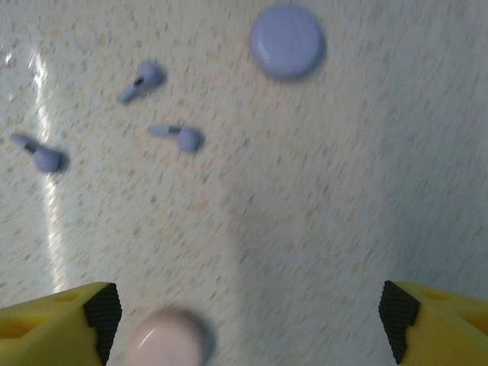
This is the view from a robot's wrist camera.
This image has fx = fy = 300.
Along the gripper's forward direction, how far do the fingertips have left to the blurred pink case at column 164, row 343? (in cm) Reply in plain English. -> The remaining forward travel before the fingers are even with the blurred pink case at column 164, row 343 is 5.3 cm.
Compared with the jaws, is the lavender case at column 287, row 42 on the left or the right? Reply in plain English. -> With the gripper as reference, the lavender case at column 287, row 42 sits to the right.
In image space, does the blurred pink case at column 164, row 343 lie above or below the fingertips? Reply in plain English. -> The blurred pink case at column 164, row 343 appears below the fingertips in the picture.
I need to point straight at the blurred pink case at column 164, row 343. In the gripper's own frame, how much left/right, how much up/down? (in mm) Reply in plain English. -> The sideways and vertical offset from the gripper's axis to the blurred pink case at column 164, row 343 is 52 mm to the left and 97 mm down.
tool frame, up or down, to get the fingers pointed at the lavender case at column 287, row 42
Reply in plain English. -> For pointing at the lavender case at column 287, row 42, the required vertical shift in gripper coordinates is up.
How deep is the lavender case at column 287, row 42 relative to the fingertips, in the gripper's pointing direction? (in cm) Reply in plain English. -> To be level with the lavender case at column 287, row 42, the gripper must still advance 14.5 cm.
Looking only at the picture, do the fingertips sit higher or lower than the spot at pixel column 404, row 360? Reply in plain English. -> In the picture, the fingertips appear higher than the spot at pixel column 404, row 360.
